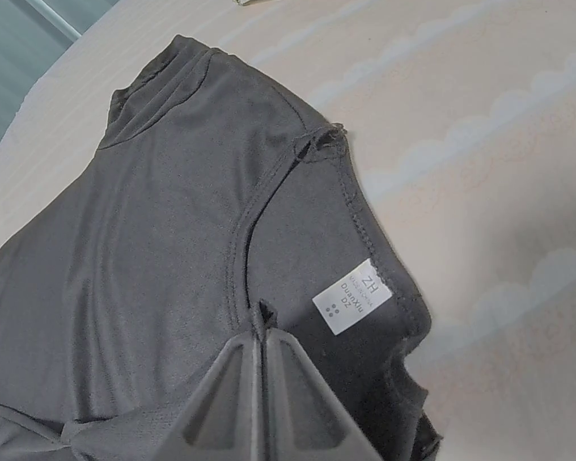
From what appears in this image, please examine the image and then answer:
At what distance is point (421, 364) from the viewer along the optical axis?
11.1 cm

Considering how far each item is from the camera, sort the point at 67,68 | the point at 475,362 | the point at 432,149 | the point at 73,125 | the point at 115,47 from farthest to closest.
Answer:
the point at 67,68, the point at 115,47, the point at 73,125, the point at 432,149, the point at 475,362

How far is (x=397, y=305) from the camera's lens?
0.123m

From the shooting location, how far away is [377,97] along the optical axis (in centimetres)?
16.1

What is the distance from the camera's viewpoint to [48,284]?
240 millimetres

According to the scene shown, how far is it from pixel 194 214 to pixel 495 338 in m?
0.174

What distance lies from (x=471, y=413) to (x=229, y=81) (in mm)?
242

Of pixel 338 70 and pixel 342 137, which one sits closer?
pixel 342 137

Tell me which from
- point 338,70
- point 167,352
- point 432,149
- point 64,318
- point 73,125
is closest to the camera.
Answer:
point 432,149

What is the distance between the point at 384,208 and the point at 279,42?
0.581 ft

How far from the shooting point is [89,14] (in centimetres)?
99.9

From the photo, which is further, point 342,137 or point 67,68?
point 67,68

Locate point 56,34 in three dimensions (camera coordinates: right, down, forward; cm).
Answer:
(-119.2, -97.8, 101.6)

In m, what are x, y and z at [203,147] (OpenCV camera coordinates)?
(-0.061, -0.060, 0.203)

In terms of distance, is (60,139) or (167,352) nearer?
(167,352)

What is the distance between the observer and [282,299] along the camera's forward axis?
0.146m

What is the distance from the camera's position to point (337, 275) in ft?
0.455

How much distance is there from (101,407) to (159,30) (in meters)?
0.502

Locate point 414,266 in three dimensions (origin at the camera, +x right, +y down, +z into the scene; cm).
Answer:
(5.5, 1.7, 12.6)

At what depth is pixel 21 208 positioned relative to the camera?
0.370m

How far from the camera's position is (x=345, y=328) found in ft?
0.421

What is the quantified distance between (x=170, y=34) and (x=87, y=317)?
1.264ft

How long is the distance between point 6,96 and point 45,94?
112.4 centimetres
